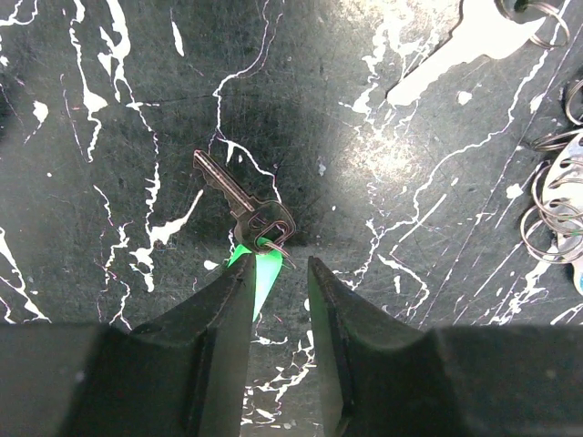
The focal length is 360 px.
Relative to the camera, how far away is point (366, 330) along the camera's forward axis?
2.90 inches

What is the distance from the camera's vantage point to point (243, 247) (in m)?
0.162

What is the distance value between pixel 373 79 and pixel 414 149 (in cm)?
3.2

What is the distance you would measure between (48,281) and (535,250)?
0.746ft

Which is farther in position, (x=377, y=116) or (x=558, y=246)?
(x=558, y=246)

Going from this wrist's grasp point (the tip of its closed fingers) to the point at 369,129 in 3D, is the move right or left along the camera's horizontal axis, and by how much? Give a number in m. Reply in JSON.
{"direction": "right", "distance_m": 0.034}

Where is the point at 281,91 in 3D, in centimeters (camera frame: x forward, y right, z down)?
(12.8, -0.1, -4.7)

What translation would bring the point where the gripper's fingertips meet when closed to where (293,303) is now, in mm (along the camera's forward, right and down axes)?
(32, 6, 24)

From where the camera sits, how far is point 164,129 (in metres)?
0.135

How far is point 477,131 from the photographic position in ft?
0.441

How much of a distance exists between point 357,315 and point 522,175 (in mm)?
107

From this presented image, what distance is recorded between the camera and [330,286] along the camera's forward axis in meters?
0.107

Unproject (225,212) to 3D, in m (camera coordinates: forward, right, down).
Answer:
(0.153, -0.025, -0.004)

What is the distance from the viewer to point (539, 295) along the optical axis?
0.178 metres

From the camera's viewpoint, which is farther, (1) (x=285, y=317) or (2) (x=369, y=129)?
(1) (x=285, y=317)

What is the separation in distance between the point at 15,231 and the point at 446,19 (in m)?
0.193

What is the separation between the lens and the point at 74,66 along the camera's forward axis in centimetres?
12.3

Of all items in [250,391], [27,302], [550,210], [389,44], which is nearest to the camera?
[389,44]

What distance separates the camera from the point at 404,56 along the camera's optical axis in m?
0.121

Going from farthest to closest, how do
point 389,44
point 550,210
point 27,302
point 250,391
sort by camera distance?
point 250,391
point 27,302
point 550,210
point 389,44

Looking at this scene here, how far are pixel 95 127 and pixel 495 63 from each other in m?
0.147

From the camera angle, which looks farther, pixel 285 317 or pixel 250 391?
pixel 250 391

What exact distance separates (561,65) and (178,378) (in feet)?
0.502

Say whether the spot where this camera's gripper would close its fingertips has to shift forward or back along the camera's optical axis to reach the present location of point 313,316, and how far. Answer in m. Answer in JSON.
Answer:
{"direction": "back", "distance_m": 0.030}

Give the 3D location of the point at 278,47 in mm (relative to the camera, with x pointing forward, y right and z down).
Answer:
(120, -2, -59)

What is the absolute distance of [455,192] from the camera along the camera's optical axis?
14.8 centimetres

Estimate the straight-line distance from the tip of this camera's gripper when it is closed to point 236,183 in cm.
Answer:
3.8
